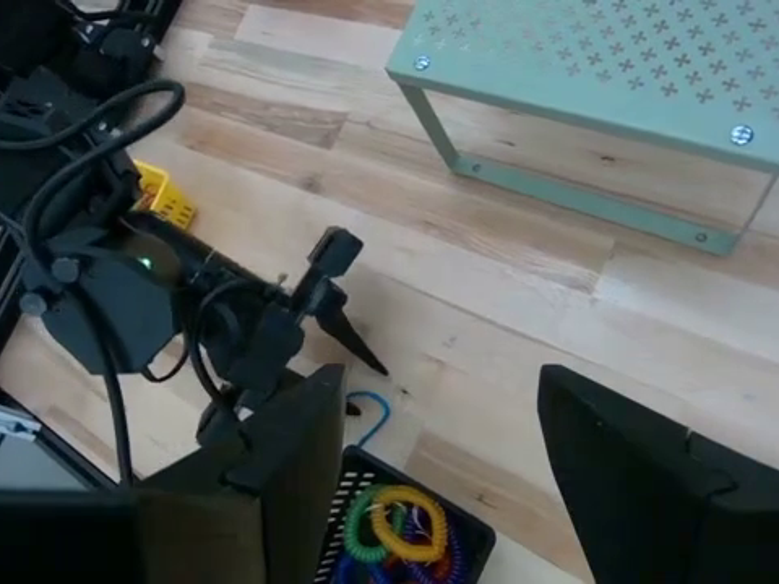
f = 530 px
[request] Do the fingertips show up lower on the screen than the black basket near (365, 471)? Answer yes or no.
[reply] No
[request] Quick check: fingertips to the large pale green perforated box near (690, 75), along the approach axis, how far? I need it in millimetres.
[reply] 177 mm
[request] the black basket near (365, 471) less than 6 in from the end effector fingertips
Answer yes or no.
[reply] No
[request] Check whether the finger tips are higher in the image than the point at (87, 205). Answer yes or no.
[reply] No
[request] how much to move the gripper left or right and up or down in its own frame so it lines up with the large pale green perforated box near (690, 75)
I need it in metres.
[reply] 0.131 m right / 0.067 m up
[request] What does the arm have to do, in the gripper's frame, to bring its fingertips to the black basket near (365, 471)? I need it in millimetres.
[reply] 31 mm left / 195 mm down / 213 mm forward
